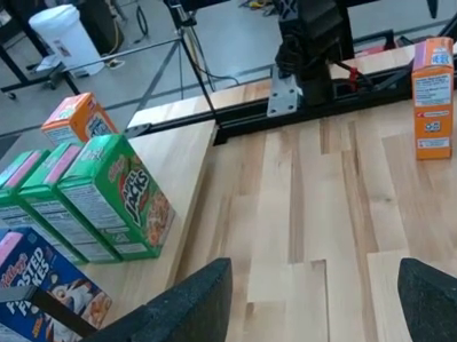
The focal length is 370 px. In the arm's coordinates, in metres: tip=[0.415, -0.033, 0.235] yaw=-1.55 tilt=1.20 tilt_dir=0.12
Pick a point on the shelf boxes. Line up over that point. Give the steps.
Shelf boxes: at (102, 199)
Spot straight below the gripper: below the image
Gap right in the image ≈ -0.209 m
Gap up in the image ≈ 0.194 m
Image right, in the arm's axes = (cos(yaw), sin(yaw)) = (cos(-1.55), sin(-1.55)) = (0.021, -1.000)
Image up, in the arm's axes = (-sin(yaw), cos(yaw)) = (1.000, 0.021)
Move = gap right × image right + gap up × image up = -0.209 × (0.021, -1.000) + 0.194 × (1.000, 0.021) = (0.190, 0.213) m
Target = tip + move = (0.415, -0.033) + (0.190, 0.213) = (0.605, 0.180) m
Length of the move = √(0.190² + 0.213²) = 0.285 m
Lined up already (within 0.02 m)? 0.285 ≥ 0.02, so no
